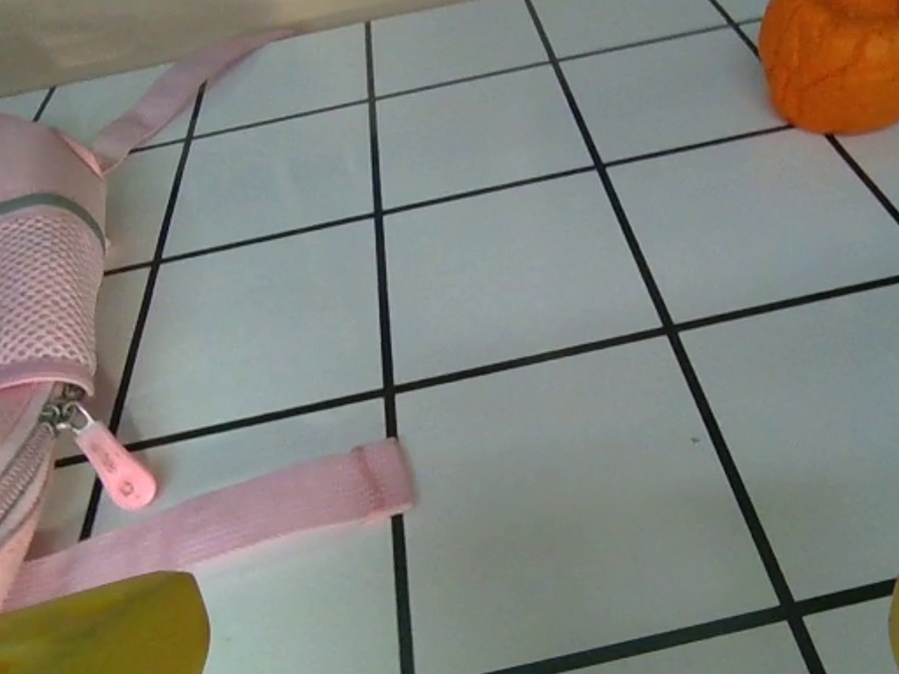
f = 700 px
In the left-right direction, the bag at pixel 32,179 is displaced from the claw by 20.0 cm to the left.
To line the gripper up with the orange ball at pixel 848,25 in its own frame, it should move 12.2 cm to the right and 6.6 cm up.
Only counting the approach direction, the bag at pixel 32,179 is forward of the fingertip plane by 20.6 cm.
